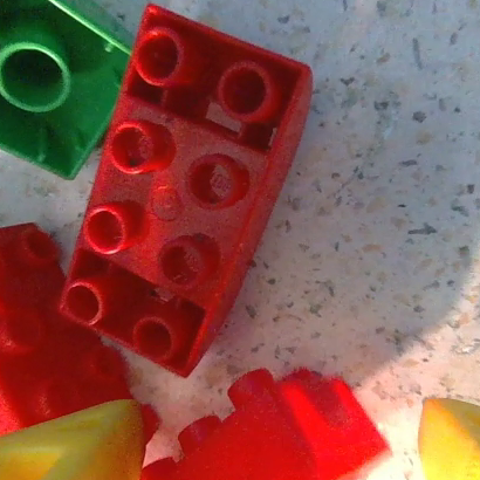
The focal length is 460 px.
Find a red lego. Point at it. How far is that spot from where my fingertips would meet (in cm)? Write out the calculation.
Where the fingertips would meet: at (281, 424), depth ≈ 9.3 cm
Red lego: at (204, 137), depth ≈ 8.0 cm
Forward = object depth − fingertip depth = 8.0 − 9.3 = -1.3 cm
Right of the fingertips ≈ -1.4 cm
Down from the fingertips ≈ -5.5 cm
Distance = √(forward² + right² + down²) = √((-1.3)² + (-1.4)² + (-5.5)²) = 5.8 cm
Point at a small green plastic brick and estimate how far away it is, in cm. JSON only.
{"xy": [24, 62], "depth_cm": 8.9}
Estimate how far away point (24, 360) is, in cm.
9.2
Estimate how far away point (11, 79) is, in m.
0.09
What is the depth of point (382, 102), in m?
0.09
